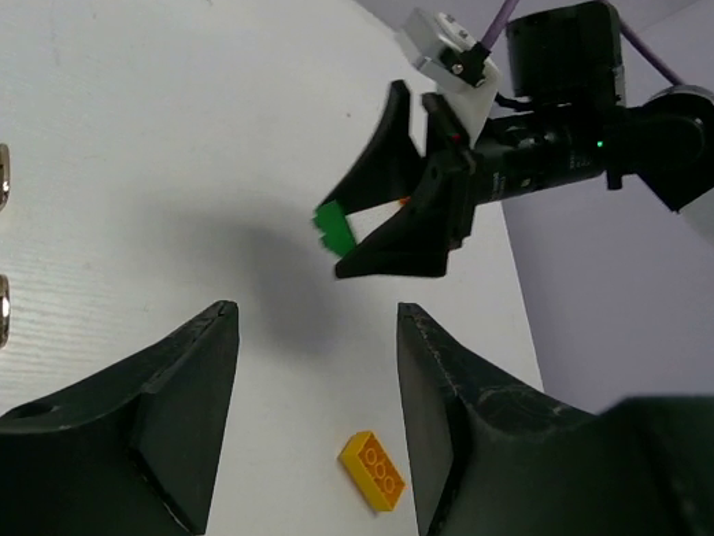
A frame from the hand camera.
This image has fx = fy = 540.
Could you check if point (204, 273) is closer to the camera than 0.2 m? nope
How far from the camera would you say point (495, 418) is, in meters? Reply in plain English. The distance between the lens and point (495, 418) is 0.070 m.
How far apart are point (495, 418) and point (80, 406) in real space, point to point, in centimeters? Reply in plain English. A straight line from point (495, 418) to point (80, 406) would be 5.7 cm long.
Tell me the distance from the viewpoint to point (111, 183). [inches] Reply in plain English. Along the camera's viewing axis, point (111, 183) is 15.2 in out.
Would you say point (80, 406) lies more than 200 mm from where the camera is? nope
